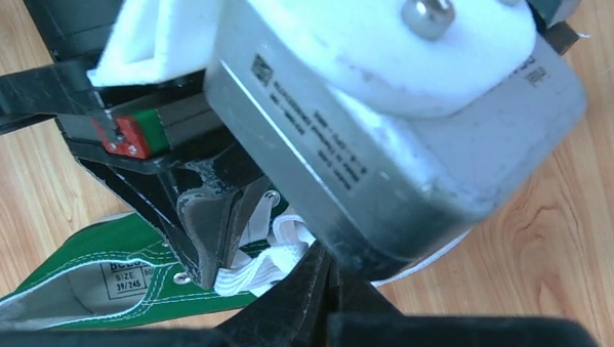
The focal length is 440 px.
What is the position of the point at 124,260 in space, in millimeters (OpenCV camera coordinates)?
(-87, 42, 219)

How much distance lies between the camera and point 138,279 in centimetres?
26.9

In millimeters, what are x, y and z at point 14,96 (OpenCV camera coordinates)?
(-78, -20, 126)

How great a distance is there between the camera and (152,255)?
21.5 centimetres

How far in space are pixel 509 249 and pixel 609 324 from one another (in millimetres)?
72

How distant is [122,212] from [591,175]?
284mm

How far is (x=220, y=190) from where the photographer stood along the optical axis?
98mm

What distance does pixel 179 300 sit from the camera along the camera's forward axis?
215mm

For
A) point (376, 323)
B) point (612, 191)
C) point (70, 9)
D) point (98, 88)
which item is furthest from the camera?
point (612, 191)

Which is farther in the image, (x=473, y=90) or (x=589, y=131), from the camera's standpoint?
(x=589, y=131)

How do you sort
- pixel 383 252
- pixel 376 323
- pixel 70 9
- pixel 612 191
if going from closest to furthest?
pixel 376 323 < pixel 383 252 < pixel 70 9 < pixel 612 191

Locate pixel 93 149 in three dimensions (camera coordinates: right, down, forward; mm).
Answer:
(-48, -5, 105)

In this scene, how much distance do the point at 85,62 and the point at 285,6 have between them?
0.183 ft

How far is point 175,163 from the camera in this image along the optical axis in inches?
3.47

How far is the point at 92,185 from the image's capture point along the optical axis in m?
0.29

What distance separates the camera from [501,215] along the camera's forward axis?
24.0cm

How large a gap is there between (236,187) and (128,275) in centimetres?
20.4

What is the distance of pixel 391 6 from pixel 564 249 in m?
0.24

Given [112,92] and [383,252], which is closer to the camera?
[383,252]

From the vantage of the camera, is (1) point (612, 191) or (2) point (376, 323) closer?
(2) point (376, 323)

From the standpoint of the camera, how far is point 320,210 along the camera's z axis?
62mm

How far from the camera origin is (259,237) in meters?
0.21

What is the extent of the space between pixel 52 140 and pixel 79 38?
222 millimetres
